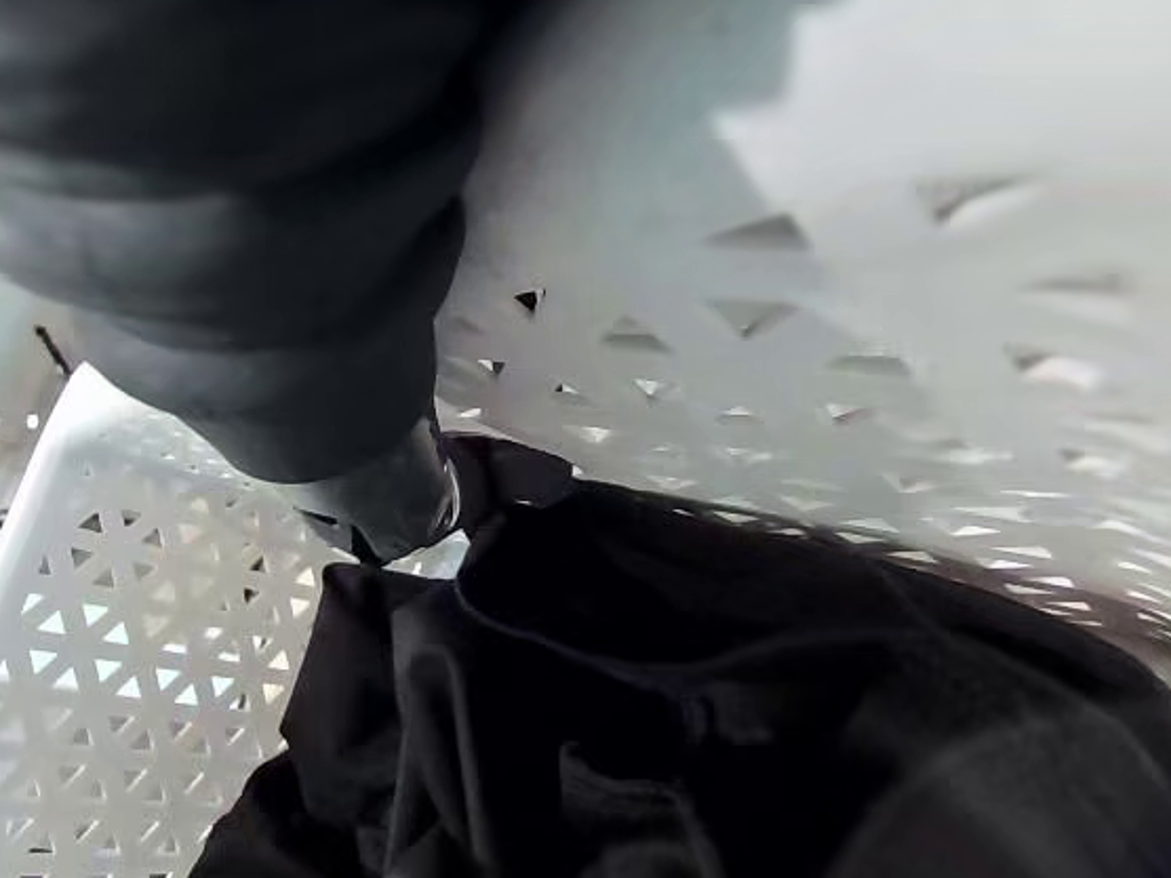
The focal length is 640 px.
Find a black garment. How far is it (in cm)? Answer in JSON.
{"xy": [809, 759], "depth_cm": 12.7}
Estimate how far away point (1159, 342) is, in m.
0.058
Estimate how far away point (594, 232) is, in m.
0.065
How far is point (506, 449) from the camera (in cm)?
12.9
